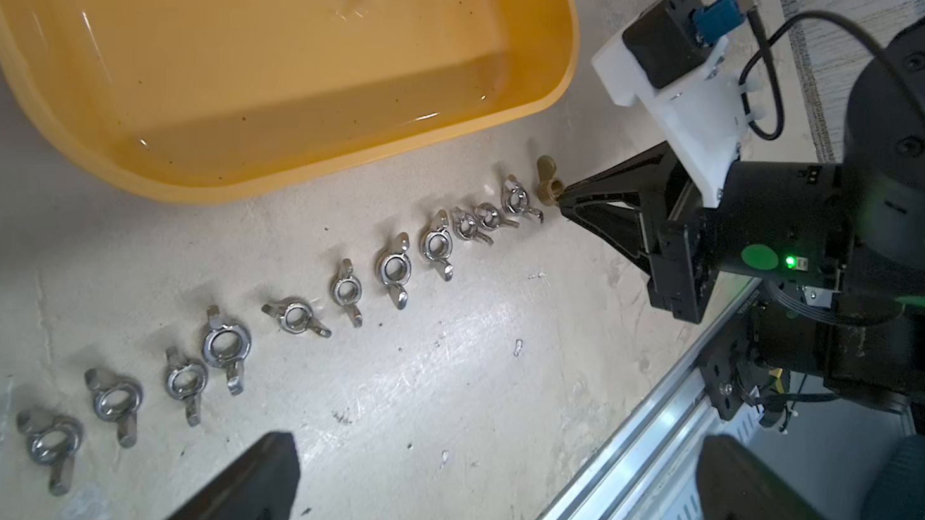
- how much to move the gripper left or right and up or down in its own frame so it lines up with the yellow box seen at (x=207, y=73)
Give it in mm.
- Left 144 mm and up 52 mm
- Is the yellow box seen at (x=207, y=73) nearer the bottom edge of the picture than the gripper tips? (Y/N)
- N
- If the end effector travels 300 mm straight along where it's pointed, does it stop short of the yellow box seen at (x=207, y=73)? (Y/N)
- N
